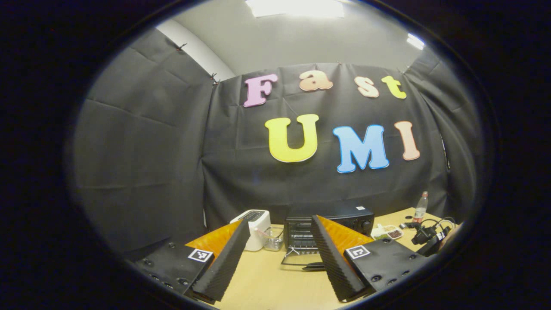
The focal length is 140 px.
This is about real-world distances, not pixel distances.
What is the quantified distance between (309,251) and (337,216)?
0.214 metres

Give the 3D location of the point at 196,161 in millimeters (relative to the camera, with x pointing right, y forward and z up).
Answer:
(-553, 836, -27)

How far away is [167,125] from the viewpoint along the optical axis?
631 millimetres

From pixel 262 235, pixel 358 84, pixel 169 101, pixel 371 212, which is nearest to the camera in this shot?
pixel 371 212

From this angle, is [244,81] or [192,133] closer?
[192,133]

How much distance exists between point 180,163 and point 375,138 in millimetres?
1247

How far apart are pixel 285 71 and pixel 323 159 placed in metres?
0.943

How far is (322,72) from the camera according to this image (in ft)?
3.034

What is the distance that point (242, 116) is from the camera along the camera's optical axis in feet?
3.225

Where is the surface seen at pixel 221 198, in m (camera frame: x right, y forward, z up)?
(-0.388, 0.892, -0.333)

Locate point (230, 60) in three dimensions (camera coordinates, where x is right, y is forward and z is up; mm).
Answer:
(-866, 1861, 2070)

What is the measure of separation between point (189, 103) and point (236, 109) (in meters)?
0.402

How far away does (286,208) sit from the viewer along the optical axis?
2.587 ft

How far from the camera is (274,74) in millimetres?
1031

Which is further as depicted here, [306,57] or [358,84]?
[306,57]

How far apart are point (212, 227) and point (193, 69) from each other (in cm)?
156.1

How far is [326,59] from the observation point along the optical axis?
1673 mm

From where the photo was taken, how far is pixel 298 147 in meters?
0.831

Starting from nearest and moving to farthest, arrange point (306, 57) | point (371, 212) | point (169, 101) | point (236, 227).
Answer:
point (236, 227)
point (371, 212)
point (169, 101)
point (306, 57)

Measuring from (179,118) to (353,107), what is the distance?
1.196 m

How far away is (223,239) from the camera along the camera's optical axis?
0.094 meters

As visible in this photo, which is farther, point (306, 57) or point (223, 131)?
point (306, 57)

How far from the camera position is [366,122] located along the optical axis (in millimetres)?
747
